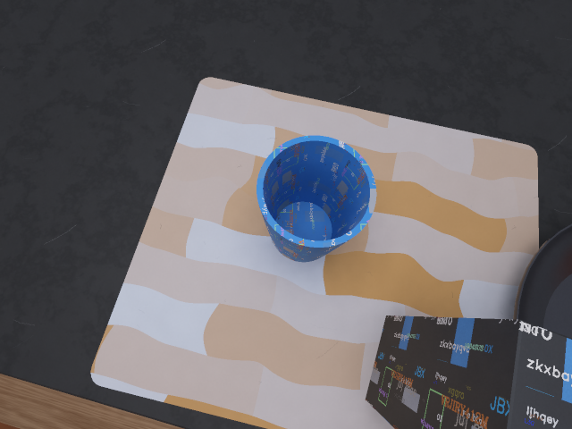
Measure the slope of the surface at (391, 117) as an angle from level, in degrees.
1

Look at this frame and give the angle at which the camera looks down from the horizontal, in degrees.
73

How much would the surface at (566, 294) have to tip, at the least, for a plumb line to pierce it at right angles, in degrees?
0

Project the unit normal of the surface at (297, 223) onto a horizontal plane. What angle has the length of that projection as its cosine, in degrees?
90

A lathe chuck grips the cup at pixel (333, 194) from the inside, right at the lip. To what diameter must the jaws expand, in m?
0.072

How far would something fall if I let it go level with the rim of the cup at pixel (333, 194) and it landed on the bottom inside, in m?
0.108

